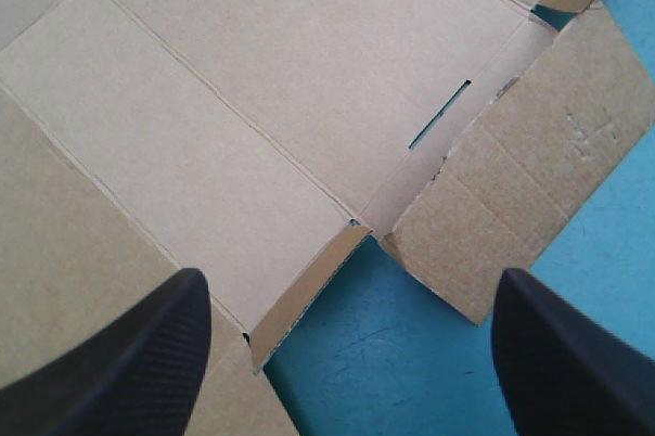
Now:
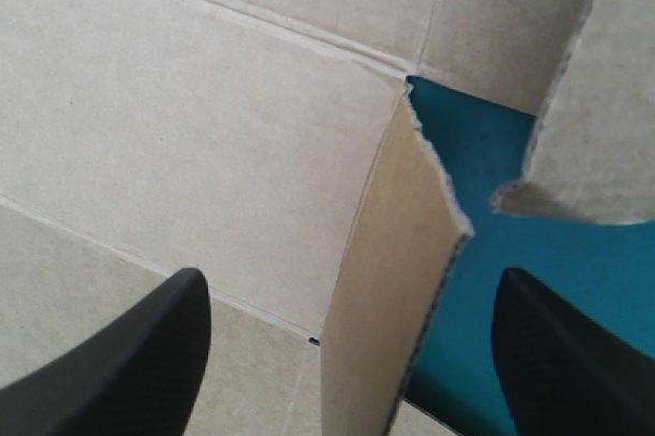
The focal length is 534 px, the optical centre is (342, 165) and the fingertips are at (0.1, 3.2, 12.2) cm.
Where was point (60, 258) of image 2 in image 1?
[114, 239]
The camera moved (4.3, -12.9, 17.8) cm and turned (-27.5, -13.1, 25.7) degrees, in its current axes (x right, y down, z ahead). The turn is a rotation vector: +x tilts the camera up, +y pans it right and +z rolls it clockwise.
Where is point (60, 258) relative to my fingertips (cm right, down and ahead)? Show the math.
Match in image 1: (114, 239)
Lens distortion: small
Corrected for the turn = (114, 239) rotated by (27.5, 13.1, -25.7) degrees = (239, 50)
Parallax in y = 50 - 258 = -208 px
Pixels from centre = 50 - 165 = -115 px
Depth = (focal length * move down - pixels from centre * move ahead) / parallax = (534 * (-12.9) - (-115) * 17.8) / (-208) = (-6888.6 - (-2047)) / (-208) = -4841.6 / (-208) = 23.3 cm
Right of the camera = (x - centre x) * depth / focal length = (60 - 342) * 23.3 / 534 = -12.3 cm
Down from the camera = (y - centre y) * depth / focal length = (258 - 165) * 23.3 / 534 = 4.1 cm
Offset = (right, down, depth) - fingertips = (-12.3, 4.1, 23.3) - (0.1, 3.2, 12.2) = (-12.4, 0.9, 11.1) cm
If I closed now, would that point be between the fingertips? no
